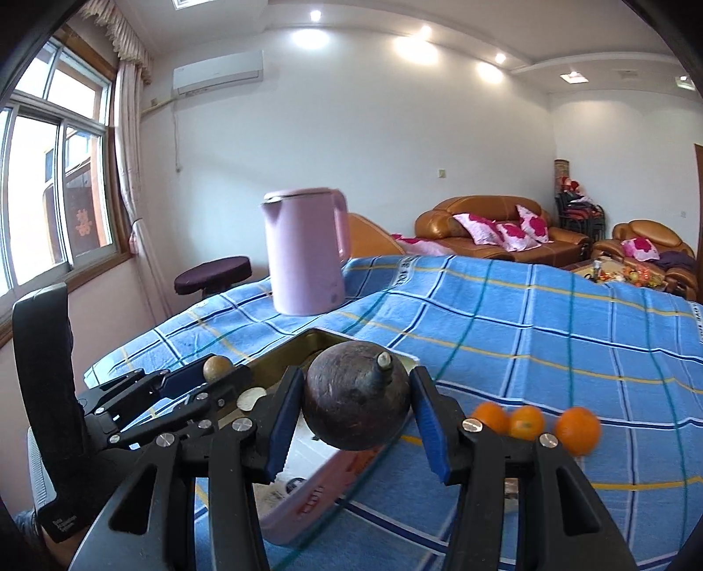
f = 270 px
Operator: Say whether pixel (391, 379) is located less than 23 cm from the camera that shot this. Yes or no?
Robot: yes
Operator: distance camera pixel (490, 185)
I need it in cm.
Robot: 269.4 cm
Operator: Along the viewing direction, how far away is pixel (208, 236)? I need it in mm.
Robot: 1988 mm
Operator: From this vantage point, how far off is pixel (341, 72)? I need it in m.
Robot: 1.820 m
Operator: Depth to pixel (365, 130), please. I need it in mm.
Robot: 2103 mm
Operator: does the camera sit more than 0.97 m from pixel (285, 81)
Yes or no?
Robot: yes
